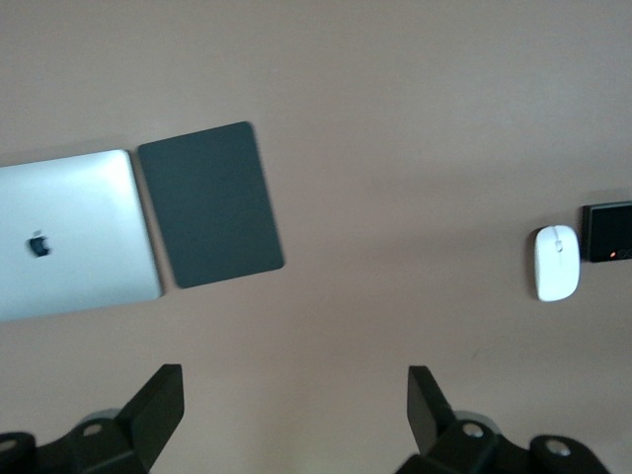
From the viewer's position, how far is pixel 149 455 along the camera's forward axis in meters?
0.12

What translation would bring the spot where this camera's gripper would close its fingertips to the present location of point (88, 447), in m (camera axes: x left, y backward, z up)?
(0.048, 0.068, 0.010)

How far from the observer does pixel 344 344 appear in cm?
57.8

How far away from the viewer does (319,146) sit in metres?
0.52

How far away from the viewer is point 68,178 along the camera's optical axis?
1.670ft

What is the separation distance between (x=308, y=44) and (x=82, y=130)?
0.32 m

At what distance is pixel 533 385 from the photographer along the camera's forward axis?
0.60 m

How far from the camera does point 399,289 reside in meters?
0.56

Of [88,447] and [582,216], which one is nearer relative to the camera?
[88,447]

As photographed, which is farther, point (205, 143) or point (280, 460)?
point (280, 460)

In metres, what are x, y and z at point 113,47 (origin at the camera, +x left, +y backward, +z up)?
(0.264, -0.485, 0.247)

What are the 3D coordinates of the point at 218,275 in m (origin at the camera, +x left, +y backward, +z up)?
(0.144, -0.550, -0.048)

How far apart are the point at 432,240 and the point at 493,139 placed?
0.16 m

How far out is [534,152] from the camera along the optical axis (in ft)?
1.74

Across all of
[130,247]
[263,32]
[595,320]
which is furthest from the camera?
[595,320]

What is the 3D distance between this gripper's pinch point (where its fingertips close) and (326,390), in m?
0.46

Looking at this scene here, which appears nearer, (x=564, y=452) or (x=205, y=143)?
(x=564, y=452)

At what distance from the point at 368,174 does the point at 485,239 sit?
19.6 cm

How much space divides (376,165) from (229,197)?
8.16 inches

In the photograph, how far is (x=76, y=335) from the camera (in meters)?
0.56

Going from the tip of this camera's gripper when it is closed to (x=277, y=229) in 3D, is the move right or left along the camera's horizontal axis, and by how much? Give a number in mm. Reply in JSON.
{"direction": "left", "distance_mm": 47}

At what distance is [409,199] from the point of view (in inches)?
21.16

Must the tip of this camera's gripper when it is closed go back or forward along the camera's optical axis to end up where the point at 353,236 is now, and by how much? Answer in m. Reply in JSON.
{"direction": "forward", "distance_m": 0.381}

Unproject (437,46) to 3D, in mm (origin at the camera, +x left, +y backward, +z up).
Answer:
(-156, -498, 255)

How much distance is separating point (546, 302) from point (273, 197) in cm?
43.9

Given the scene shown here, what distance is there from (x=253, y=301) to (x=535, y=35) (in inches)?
20.76

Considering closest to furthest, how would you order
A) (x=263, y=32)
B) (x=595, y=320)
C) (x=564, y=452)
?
(x=564, y=452) → (x=263, y=32) → (x=595, y=320)
